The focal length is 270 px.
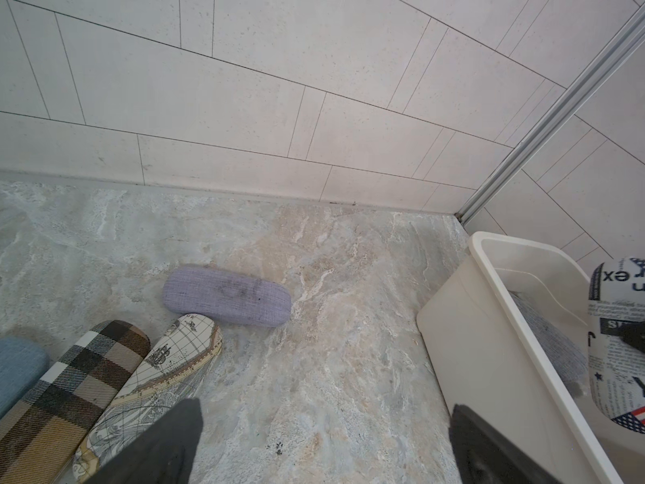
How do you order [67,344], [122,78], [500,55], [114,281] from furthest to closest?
[500,55] > [122,78] > [114,281] > [67,344]

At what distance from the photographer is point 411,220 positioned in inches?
25.85

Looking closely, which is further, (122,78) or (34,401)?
(122,78)

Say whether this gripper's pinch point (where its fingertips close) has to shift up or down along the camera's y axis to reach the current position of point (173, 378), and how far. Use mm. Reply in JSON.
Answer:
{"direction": "down", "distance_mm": 71}

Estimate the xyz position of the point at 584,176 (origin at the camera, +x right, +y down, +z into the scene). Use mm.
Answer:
(541, -125, 550)

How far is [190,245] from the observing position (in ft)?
1.329

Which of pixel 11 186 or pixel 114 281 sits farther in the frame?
pixel 11 186

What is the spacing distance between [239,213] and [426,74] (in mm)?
393

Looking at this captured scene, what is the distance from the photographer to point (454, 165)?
0.641 meters

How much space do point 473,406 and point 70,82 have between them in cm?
64.5

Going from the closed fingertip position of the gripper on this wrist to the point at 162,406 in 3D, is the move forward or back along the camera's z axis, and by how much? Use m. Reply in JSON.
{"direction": "forward", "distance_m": 0.157}

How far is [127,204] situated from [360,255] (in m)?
0.386

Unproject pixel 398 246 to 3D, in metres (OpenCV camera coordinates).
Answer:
(0.162, 0.011, 0.572)

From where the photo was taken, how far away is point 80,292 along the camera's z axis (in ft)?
1.048

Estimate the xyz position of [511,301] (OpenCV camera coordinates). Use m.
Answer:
(0.215, 0.064, 0.299)

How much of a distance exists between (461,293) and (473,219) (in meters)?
0.482

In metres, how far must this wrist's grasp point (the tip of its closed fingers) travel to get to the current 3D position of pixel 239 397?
0.256

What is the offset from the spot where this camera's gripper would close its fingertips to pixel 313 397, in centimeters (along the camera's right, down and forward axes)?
(-1.4, 12.5, 23.4)

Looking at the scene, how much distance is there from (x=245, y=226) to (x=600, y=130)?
0.708m

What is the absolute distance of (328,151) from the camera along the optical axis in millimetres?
527

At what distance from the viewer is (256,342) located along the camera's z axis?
34.7 centimetres

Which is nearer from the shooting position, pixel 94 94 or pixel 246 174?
pixel 94 94

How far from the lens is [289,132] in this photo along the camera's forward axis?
0.481 meters

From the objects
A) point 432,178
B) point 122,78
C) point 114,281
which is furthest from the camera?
point 432,178

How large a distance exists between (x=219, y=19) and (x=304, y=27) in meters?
0.109

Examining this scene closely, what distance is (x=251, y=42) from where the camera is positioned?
14.89 inches

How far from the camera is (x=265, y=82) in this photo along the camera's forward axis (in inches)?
16.38
